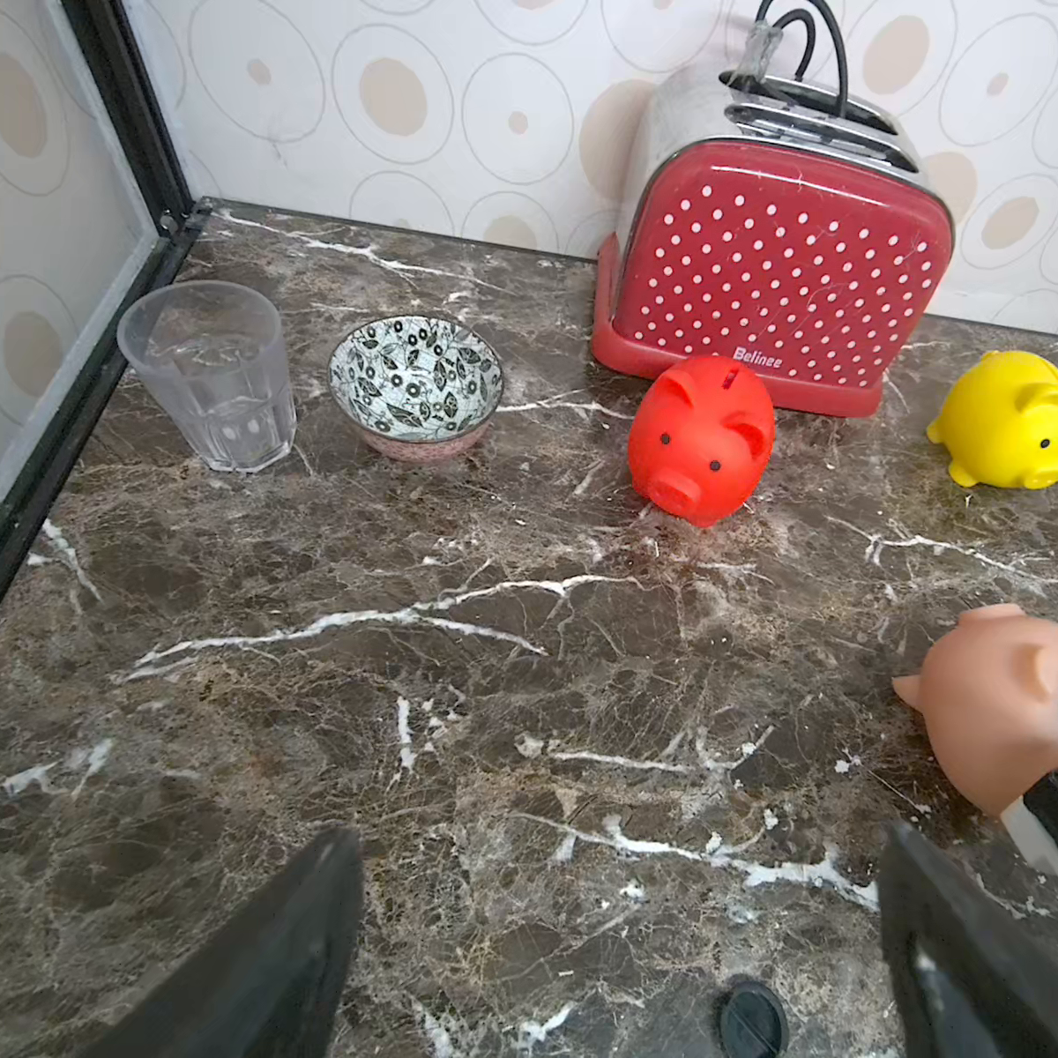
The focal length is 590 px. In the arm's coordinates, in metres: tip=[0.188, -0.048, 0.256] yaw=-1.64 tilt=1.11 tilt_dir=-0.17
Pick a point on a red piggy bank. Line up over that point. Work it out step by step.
Red piggy bank: at (698, 450)
Spot straight below the gripper: (517, 951)
Gap right in the picture ≈ 0.089 m
Gap up in the picture ≈ 0.255 m
Picture right, in the arm's axes = (cos(yaw), sin(yaw)) = (cos(-1.64), sin(-1.64)) = (-0.069, -0.998)
Picture up, in the arm's axes = (-sin(yaw), cos(yaw)) = (0.998, -0.069)
Move = gap right · picture right + gap up · picture up = 0.089 · (-0.069, -0.998) + 0.255 · (0.998, -0.069) = (0.248, -0.106) m
New position = tip + move = (0.188, -0.048) + (0.248, -0.106) = (0.436, -0.154) m
Distance to move = √(0.248² + (-0.106)²) = 0.270 m
Lined up before the move (within 0.02 m)? 0.270 ≥ 0.02, so no
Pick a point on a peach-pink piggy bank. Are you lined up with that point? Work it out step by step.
Peach-pink piggy bank: at (1016, 692)
Spot straight below the gripper: (517, 951)
Gap right in the picture ≈ 0.257 m
Gap up in the picture ≈ 0.110 m
Picture right, in the arm's axes = (cos(yaw), sin(yaw)) = (cos(-1.64), sin(-1.64)) = (-0.069, -0.998)
Picture up, in the arm's axes = (-sin(yaw), cos(yaw)) = (0.998, -0.069)
Move = gap right · picture right + gap up · picture up = 0.257 · (-0.069, -0.998) + 0.110 · (0.998, -0.069) = (0.092, -0.264) m
New position = tip + move = (0.188, -0.048) + (0.092, -0.264) = (0.280, -0.312) m
Distance to move = √(0.092² + (-0.264)²) = 0.280 m
Lined up (within 0.02 m)? 0.280 ≥ 0.02, so no
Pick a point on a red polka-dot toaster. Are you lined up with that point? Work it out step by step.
Red polka-dot toaster: at (775, 255)
Spot straight below the gripper: (517, 951)
Gap right in the picture ≈ 0.144 m
Gap up in the picture ≈ 0.402 m
Picture right, in the arm's axes = (cos(yaw), sin(yaw)) = (cos(-1.64), sin(-1.64)) = (-0.069, -0.998)
Picture up, in the arm's axes = (-sin(yaw), cos(yaw)) = (0.998, -0.069)
Move = gap right · picture right + gap up · picture up = 0.144 · (-0.069, -0.998) + 0.402 · (0.998, -0.069) = (0.391, -0.171) m
New position = tip + move = (0.188, -0.048) + (0.391, -0.171) = (0.579, -0.219) m
Distance to move = √(0.391² + (-0.171)²) = 0.427 m
Lined up (within 0.02 m)? 0.427 ≥ 0.02, so no
